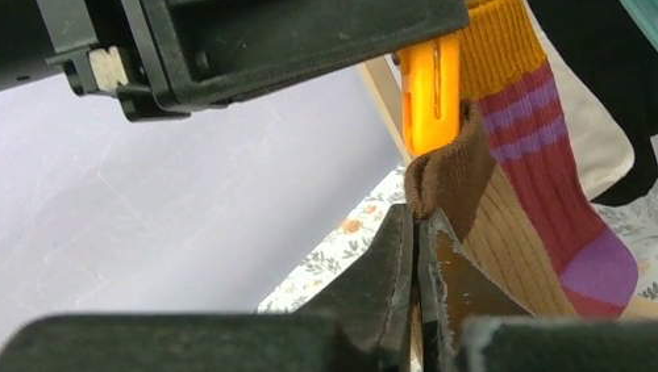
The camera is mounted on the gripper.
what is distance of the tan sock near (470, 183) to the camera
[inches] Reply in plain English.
The camera's distance to the tan sock near (470, 183) comes out to 6.7 inches.

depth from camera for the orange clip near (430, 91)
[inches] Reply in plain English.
The depth of the orange clip near (430, 91) is 6.4 inches.

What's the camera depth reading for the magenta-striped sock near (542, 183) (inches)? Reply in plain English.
The camera is separated from the magenta-striped sock near (542, 183) by 10.9 inches.

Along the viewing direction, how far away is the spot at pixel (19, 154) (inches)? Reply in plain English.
The spot at pixel (19, 154) is at a depth of 25.0 inches.

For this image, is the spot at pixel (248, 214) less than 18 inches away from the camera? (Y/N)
N

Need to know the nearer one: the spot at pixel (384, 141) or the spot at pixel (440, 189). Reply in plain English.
Comparing the spot at pixel (384, 141) with the spot at pixel (440, 189), the nearer to the camera is the spot at pixel (440, 189).

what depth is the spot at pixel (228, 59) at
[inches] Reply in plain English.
The spot at pixel (228, 59) has a depth from the camera of 6.1 inches.

